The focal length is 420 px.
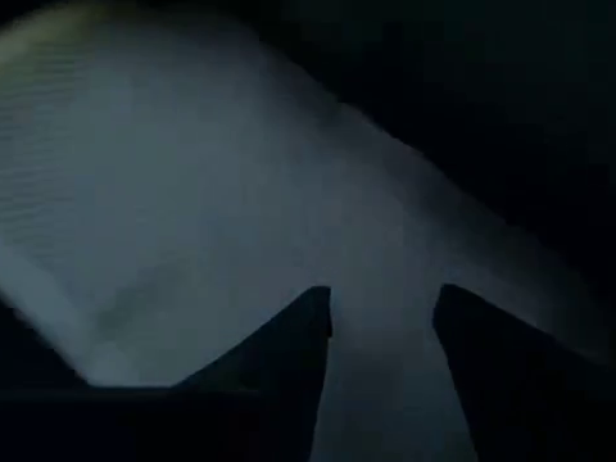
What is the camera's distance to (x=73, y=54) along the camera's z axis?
0.173 meters

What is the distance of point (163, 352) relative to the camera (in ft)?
0.454

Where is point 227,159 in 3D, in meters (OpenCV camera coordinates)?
(-0.029, -0.026, 0.156)

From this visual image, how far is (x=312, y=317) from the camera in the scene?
85mm

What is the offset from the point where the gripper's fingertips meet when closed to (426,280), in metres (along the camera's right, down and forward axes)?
(0.021, -0.002, 0.032)

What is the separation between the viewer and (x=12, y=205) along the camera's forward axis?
0.156 metres

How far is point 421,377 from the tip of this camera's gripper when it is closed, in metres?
0.040

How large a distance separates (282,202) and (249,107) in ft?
0.134

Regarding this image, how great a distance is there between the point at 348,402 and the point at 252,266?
0.178ft

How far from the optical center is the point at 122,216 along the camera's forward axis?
152 mm

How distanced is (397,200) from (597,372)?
0.095 metres

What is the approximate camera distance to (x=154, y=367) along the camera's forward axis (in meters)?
0.137

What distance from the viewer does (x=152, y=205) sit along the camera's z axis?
153 mm

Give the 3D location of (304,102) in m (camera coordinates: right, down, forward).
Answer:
(-0.001, -0.050, 0.162)

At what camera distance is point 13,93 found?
16.9 cm

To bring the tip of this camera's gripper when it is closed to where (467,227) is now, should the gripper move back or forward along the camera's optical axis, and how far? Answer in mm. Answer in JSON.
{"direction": "forward", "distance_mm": 36}

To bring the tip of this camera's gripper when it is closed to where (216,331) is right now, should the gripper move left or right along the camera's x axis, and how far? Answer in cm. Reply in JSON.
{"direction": "left", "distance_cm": 5.0}

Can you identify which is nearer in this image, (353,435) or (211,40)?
(353,435)

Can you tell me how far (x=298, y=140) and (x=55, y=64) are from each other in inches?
3.98

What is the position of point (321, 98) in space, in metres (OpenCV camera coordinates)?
(0.005, -0.051, 0.162)

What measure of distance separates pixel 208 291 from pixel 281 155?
0.055m

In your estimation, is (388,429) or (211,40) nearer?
(388,429)

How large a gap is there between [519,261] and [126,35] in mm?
175

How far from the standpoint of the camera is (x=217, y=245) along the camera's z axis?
147 millimetres
